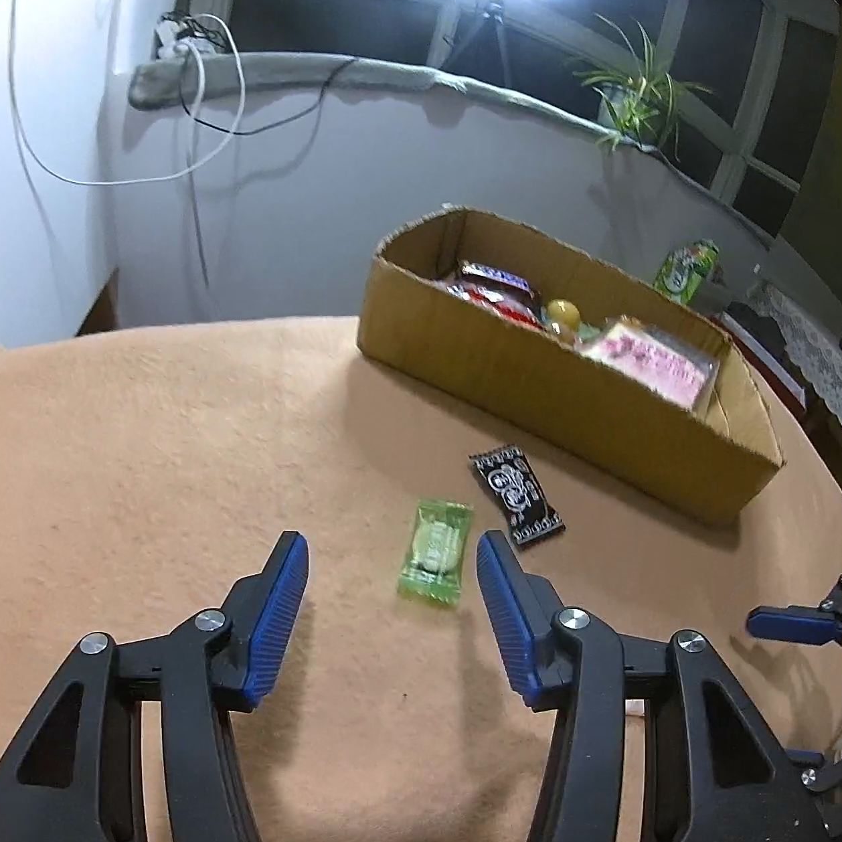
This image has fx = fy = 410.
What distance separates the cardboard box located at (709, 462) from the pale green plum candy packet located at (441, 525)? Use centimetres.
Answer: 14.3
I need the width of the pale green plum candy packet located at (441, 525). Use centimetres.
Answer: 2.2
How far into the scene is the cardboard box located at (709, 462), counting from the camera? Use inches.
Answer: 6.5
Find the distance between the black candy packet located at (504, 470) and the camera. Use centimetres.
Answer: 18.6
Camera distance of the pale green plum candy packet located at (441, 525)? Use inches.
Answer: 6.5
